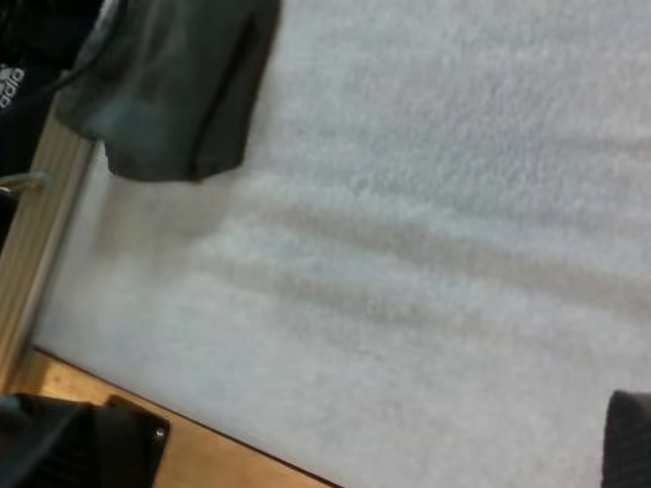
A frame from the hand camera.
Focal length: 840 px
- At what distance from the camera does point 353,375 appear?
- Maybe 50.1 cm.
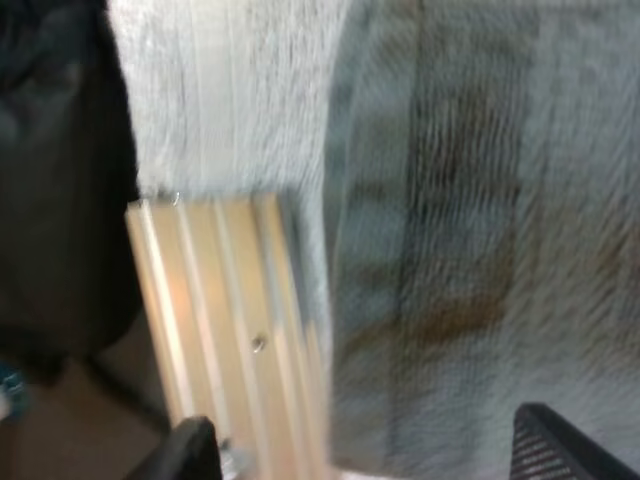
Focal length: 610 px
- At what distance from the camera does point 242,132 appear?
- Maybe 27.2 cm.
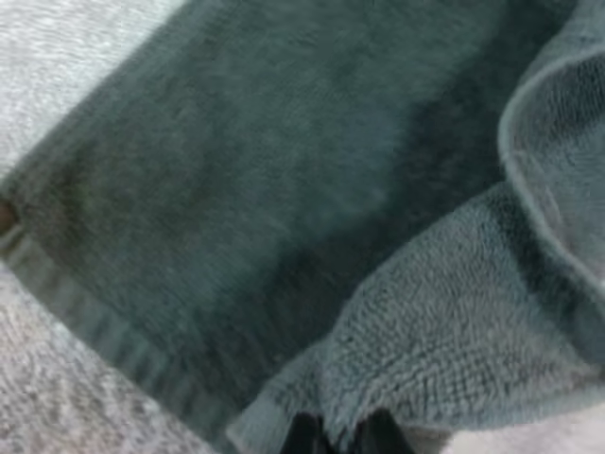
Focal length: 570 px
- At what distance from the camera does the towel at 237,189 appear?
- Maybe 13.9 cm.
